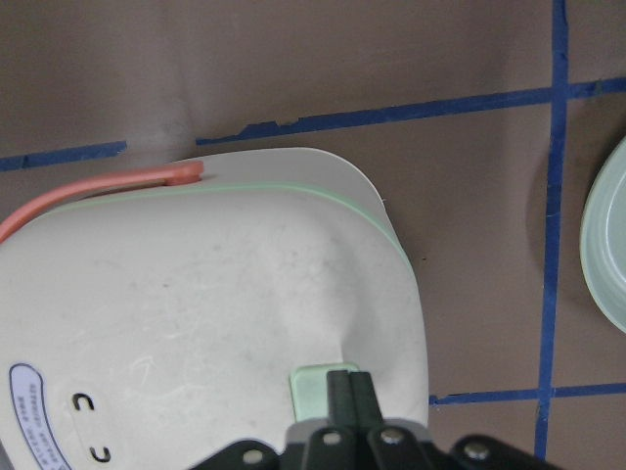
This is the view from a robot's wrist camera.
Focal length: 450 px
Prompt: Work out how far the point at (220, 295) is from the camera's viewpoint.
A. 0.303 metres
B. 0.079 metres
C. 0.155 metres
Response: C. 0.155 metres

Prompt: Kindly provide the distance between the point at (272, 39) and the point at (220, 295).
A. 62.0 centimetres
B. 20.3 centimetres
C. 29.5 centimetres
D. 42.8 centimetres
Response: B. 20.3 centimetres

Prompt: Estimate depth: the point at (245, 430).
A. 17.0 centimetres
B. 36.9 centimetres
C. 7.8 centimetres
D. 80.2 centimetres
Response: A. 17.0 centimetres

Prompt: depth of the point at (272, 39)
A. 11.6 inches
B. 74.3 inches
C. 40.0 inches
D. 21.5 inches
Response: A. 11.6 inches

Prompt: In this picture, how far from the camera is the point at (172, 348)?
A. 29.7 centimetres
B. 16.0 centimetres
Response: B. 16.0 centimetres

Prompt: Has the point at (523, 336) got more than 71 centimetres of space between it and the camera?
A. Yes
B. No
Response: B. No

